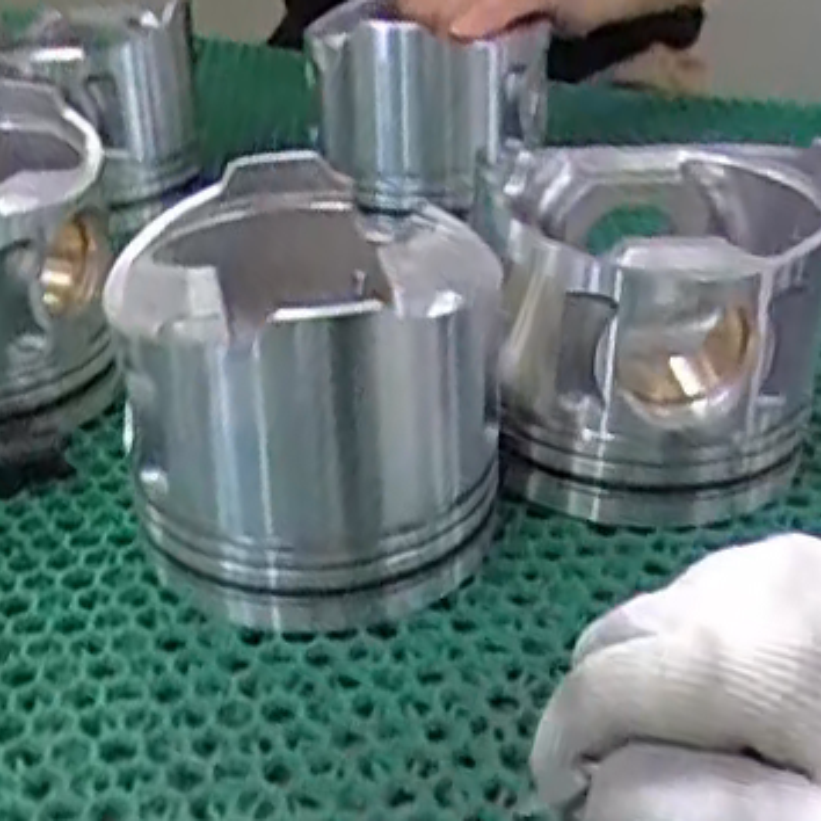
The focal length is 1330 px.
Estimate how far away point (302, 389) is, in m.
0.346
